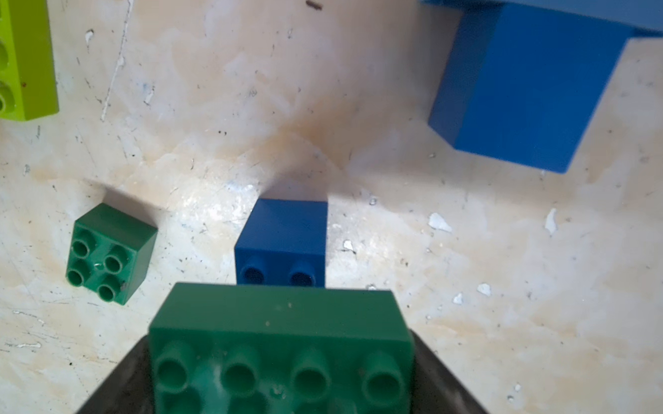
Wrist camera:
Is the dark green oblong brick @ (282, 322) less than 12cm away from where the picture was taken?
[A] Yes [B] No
A
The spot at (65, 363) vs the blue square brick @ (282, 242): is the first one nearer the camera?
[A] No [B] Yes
A
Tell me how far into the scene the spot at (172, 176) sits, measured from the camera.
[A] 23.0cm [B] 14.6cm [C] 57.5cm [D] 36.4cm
B
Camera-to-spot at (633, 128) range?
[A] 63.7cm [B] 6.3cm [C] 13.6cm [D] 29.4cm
C
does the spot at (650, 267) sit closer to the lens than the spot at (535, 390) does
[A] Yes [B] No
A
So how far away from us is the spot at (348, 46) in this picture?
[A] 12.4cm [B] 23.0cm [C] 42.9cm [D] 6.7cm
A
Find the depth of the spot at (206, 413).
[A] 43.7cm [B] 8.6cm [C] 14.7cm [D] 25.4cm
B
